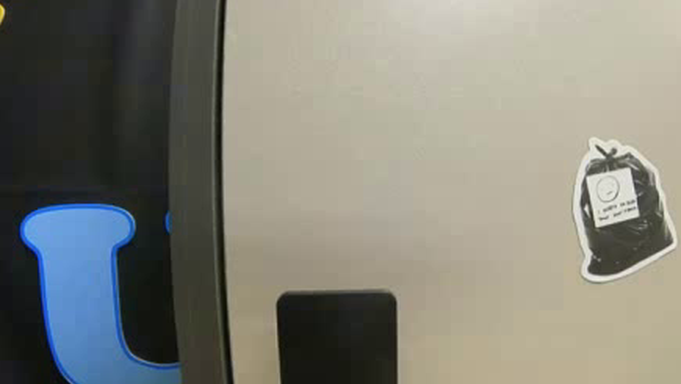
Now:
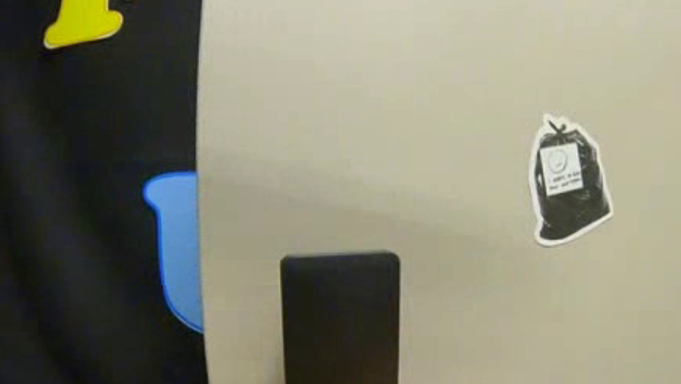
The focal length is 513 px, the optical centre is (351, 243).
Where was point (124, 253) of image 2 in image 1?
[4, 302]
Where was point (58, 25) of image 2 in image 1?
out of view
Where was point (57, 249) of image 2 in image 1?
out of view
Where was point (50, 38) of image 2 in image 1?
out of view
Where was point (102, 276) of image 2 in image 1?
out of view
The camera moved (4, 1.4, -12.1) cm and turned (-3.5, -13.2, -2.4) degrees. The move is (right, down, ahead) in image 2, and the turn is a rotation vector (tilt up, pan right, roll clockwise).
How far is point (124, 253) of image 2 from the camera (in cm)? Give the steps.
Match in image 1: (4, 302)
Lens distortion: too large to triangulate
Depth ≈ 73.8 cm
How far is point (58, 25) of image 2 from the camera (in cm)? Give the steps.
Match in image 1: out of view, so can't triangulate
Depth ≈ 69.6 cm
